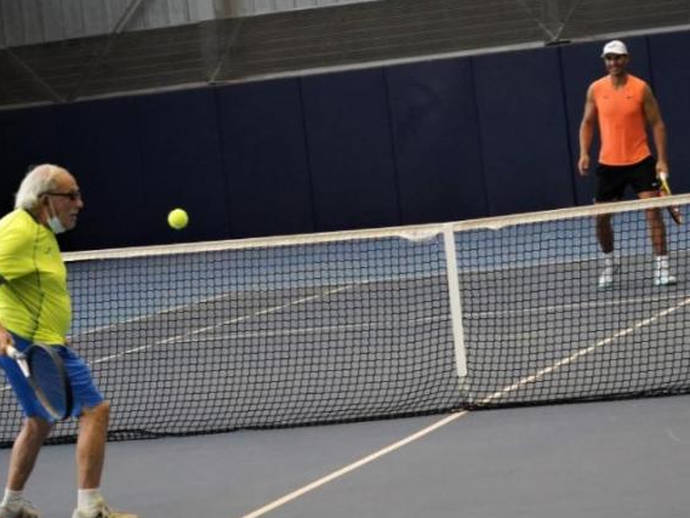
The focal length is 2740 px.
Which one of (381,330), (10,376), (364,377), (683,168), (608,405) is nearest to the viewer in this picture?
(10,376)

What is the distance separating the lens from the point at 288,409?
14.8 meters

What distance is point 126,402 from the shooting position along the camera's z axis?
52.4 feet

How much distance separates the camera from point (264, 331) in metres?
19.8

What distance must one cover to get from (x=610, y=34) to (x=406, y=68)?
2.47 m

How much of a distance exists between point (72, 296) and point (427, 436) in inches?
569

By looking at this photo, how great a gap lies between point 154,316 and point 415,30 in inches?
402

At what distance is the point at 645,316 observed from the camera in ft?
56.7

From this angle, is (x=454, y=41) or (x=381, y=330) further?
(x=454, y=41)

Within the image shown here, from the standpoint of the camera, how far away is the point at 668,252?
70.3 feet

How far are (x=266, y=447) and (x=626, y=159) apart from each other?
24.1 ft

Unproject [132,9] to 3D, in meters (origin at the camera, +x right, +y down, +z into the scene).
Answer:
(-2.62, -3.08, 33.83)

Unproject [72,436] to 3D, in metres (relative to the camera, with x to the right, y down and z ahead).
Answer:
(-1.46, 0.95, 14.65)

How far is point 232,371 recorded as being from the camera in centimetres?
1700

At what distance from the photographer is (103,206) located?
33950 mm

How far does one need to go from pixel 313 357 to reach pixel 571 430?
5.18 metres

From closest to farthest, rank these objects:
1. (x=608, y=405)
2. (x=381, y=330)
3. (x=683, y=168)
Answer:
(x=608, y=405) → (x=381, y=330) → (x=683, y=168)

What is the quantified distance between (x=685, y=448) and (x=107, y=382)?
6498 mm

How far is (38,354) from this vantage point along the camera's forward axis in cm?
1017

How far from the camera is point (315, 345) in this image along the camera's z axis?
60.0 feet

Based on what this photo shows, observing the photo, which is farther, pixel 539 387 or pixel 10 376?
pixel 539 387

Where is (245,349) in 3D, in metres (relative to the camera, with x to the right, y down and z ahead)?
(-0.67, 0.61, 18.37)

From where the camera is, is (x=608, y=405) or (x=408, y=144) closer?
(x=608, y=405)
